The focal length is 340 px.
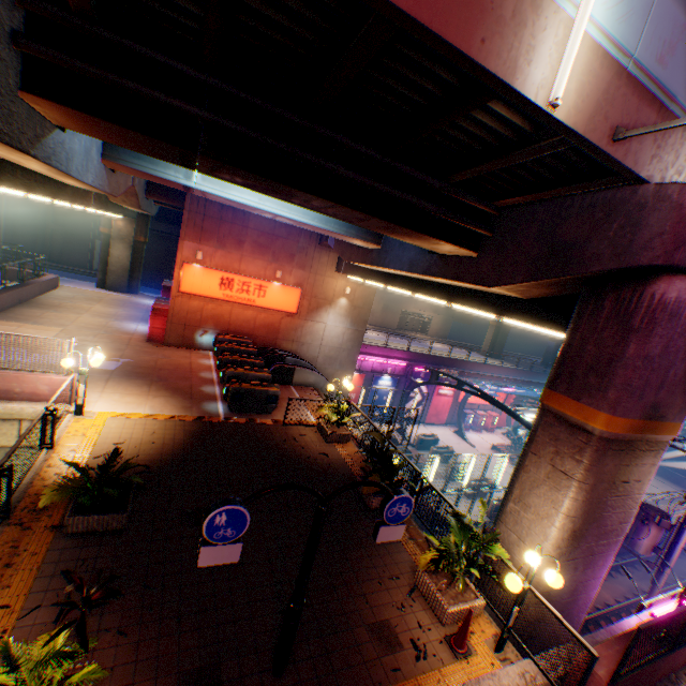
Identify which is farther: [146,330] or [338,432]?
[146,330]

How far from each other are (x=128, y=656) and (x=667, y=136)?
12223mm

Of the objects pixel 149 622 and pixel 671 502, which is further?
pixel 671 502

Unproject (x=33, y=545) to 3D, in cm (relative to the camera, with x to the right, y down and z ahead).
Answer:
(-577, 377, 640)

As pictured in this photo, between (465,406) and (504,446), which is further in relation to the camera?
(465,406)

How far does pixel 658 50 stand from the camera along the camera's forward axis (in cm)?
534

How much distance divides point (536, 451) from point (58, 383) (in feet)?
45.2

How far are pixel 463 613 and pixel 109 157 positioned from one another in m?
14.7

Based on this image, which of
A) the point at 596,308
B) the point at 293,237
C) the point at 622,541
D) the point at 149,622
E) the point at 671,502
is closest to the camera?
the point at 149,622

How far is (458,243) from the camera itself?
9.09m

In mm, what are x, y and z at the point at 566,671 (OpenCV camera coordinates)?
(4312, 6338, 6617)

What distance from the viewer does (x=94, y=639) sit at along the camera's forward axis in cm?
445

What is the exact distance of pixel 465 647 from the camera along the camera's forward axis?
21.3 feet

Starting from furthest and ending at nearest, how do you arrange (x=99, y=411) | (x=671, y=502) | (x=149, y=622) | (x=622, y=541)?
(x=671, y=502), (x=622, y=541), (x=99, y=411), (x=149, y=622)

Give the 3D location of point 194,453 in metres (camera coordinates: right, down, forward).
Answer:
(-4.45, 3.33, 10.29)

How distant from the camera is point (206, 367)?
17.4m

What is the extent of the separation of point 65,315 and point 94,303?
434 cm

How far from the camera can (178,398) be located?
1345 cm

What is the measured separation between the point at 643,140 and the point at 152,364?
17.8 metres

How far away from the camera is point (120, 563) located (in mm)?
6488

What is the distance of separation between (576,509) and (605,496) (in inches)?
34.8

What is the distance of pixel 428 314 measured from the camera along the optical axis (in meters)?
56.7

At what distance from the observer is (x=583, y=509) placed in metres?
7.23
